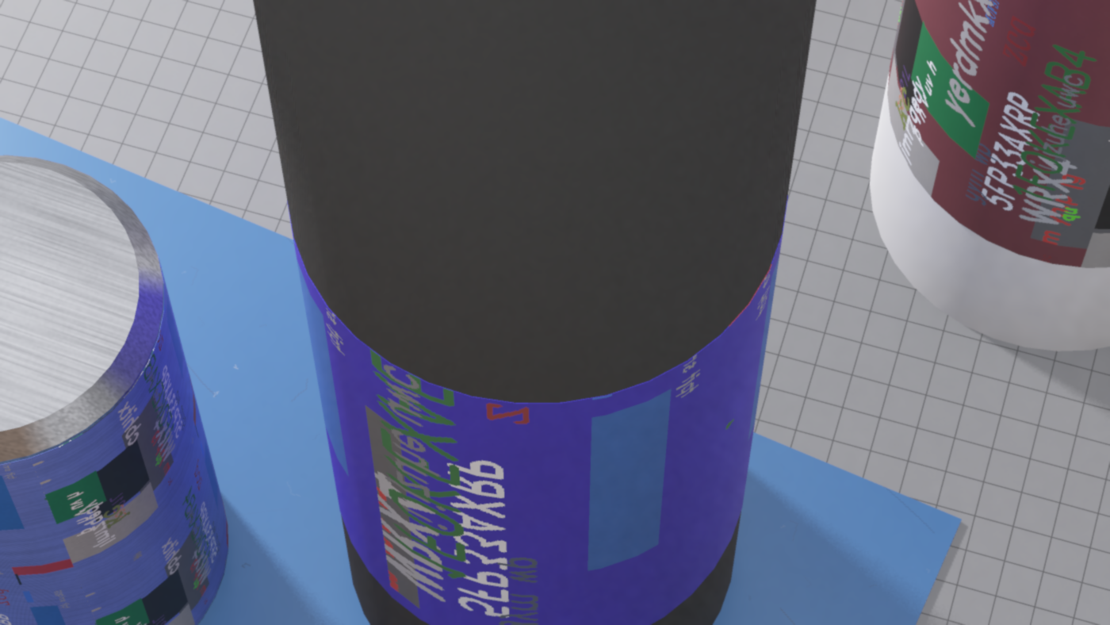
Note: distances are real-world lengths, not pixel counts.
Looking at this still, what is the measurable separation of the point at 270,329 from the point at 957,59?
6.99 inches

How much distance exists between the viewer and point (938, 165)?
59.4cm

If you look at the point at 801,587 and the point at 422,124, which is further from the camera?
the point at 801,587

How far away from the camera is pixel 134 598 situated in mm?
558

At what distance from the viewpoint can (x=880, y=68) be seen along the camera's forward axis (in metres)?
0.670

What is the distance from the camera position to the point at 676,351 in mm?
449

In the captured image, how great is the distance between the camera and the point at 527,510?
489mm

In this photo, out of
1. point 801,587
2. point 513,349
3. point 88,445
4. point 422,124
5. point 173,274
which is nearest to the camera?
point 422,124

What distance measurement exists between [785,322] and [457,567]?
14.5cm

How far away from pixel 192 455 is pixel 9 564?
0.143ft

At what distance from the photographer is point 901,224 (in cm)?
62.9

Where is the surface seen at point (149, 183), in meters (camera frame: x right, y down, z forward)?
(-0.099, -0.031, 0.653)

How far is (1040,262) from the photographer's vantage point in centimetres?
59.9

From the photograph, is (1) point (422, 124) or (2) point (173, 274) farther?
(2) point (173, 274)

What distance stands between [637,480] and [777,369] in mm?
149

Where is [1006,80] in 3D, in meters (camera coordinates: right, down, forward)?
(0.093, -0.048, 0.549)

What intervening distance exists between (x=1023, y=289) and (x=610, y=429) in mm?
178

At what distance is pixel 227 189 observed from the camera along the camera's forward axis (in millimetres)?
653

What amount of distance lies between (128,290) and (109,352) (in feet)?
0.044

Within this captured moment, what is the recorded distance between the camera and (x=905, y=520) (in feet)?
2.001

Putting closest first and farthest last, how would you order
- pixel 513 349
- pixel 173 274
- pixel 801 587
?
pixel 513 349 → pixel 801 587 → pixel 173 274

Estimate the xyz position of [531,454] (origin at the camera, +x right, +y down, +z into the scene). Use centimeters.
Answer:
(-0.4, 2.5, 46.9)
